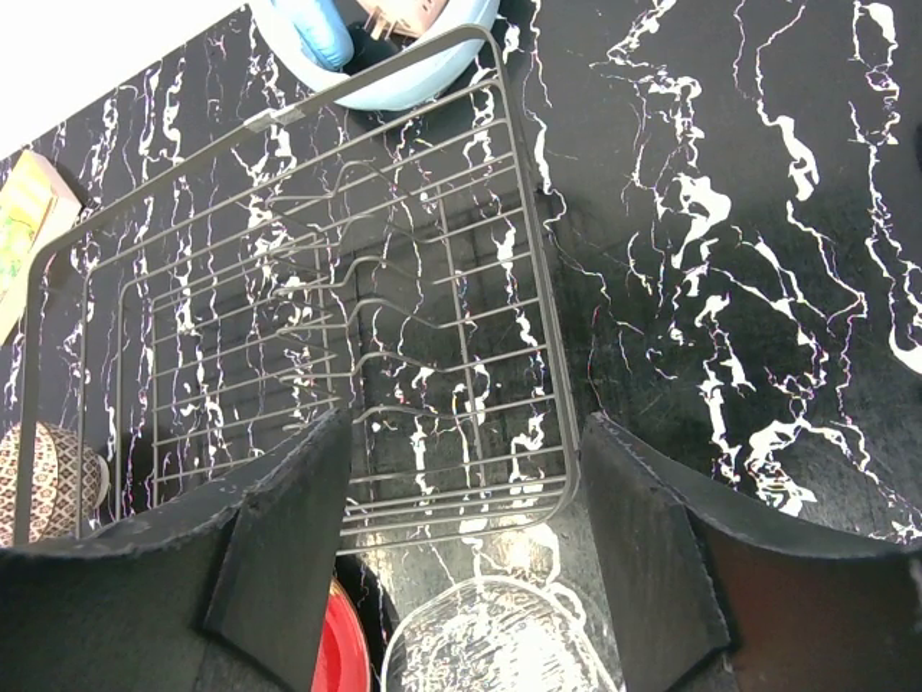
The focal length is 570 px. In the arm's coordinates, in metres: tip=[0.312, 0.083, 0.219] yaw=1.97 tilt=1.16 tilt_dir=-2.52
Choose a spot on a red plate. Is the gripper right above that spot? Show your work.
Red plate: at (343, 663)
Spot straight below the gripper: (627, 456)
Offset right in the image ≈ -0.191 m
Offset up in the image ≈ -0.130 m
Image right, in the arm's axes = (cos(yaw), sin(yaw)) = (cos(1.97), sin(1.97)) = (-0.389, 0.921)
Image up, in the arm's axes = (-sin(yaw), cos(yaw)) = (-0.921, -0.389)
Move = offset right × image right + offset up × image up = -0.191 × (-0.389, 0.921) + (-0.130) × (-0.921, -0.389) = (0.194, -0.125) m
Goal = tip + move = (0.312, 0.083) + (0.194, -0.125) = (0.506, -0.042) m
Length of the move = √(0.194² + (-0.125)²) = 0.231 m
Lined up (within 0.02 m)? 0.231 ≥ 0.02, so no
